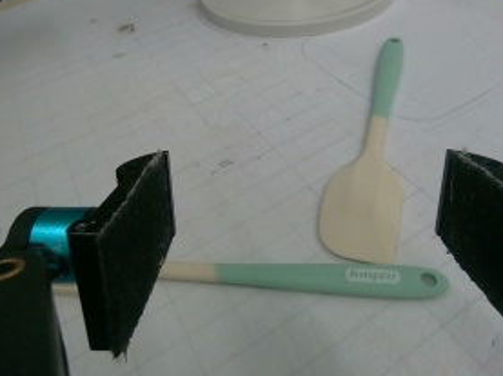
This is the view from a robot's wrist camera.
What is the Euclidean distance between the teal handle seen at column 391, row 51 and the spatula seen at column 360, row 217?
(A) 8.6 cm
(B) 15.9 cm
(B) 15.9 cm
Please tell me the depth of the mint-green handle seen at column 351, row 280 as seen from the camera.
(A) 80.3 cm
(B) 48.5 cm
(C) 29.2 cm
(D) 17.6 cm
(D) 17.6 cm
Is the teal handle seen at column 391, row 51 or is the spatula seen at column 360, row 217 the farther one from the camera?
(A) the spatula
(B) the teal handle
(B) the teal handle
How wide should I open the fingers to get around the mint-green handle seen at column 351, row 280?
1.3 cm.
Let me know the length of the mint-green handle seen at column 351, row 280.
(A) 5.9 cm
(B) 10.4 cm
(B) 10.4 cm
